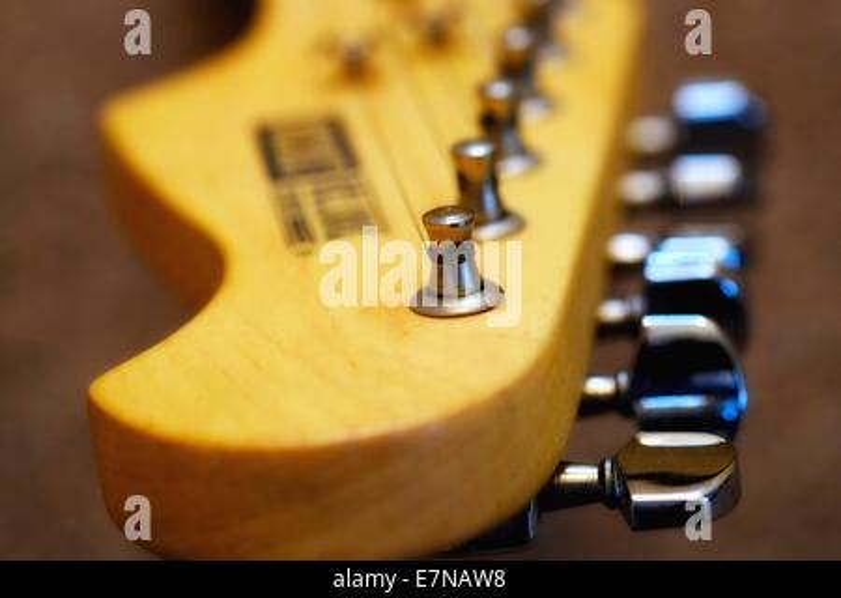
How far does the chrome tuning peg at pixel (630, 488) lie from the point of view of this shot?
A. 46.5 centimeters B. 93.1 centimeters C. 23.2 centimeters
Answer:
C.
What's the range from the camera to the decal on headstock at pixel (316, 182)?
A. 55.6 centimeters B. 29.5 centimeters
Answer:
B.
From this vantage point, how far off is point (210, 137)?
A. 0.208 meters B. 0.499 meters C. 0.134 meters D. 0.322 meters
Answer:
D.
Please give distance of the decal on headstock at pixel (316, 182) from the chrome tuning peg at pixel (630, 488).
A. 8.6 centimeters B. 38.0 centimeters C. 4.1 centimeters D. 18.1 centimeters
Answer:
A.
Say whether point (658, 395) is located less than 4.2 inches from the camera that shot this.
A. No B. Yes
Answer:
A.
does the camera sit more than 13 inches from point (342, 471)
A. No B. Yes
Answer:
A.
